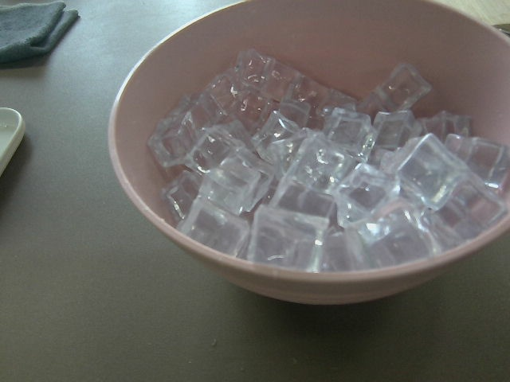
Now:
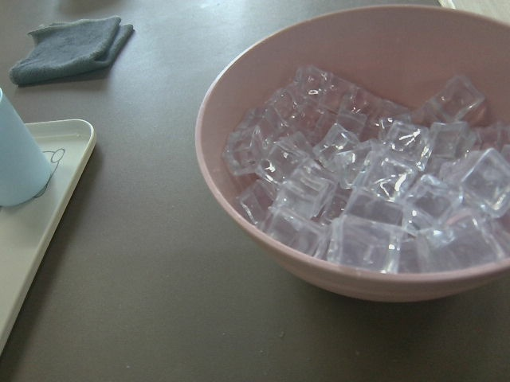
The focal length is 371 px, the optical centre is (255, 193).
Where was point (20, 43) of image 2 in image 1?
out of view
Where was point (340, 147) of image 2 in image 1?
[277, 136]
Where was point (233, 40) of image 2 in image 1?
hidden
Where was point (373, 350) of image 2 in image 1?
[312, 358]
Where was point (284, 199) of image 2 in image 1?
[211, 191]
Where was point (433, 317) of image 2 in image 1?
[377, 320]
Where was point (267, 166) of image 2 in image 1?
[197, 156]
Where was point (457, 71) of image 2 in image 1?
[404, 59]
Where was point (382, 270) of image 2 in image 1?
[306, 269]
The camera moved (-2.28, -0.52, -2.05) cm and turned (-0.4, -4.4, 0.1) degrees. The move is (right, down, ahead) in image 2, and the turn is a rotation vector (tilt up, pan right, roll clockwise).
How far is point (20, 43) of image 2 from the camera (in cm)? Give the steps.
In image 1: out of view, so can't triangulate
Depth ≈ 54.4 cm
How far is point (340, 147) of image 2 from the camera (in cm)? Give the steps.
In image 1: (277, 136)
Lens distortion: small
Without the rotation = (277, 136) rotated by (0.4, 4.4, -0.1) degrees = (306, 133)
Shift in x = 306 - 340 = -34 px
Pixels from centre = 306 - 255 = 51 px
Depth = (focal length · move right - pixels from centre · move ahead) / shift = (371 · (-2.28) - 51 · (-2.05)) / (-34) = (-845.88 - (-104.55)) / (-34) = -741.33 / (-34) = 21.8 cm
